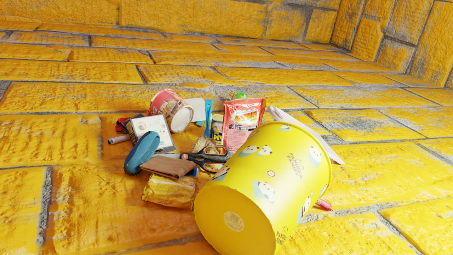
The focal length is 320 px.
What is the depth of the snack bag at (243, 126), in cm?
95.5
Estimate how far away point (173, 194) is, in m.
0.770
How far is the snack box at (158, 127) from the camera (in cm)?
97.3
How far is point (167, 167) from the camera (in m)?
0.842
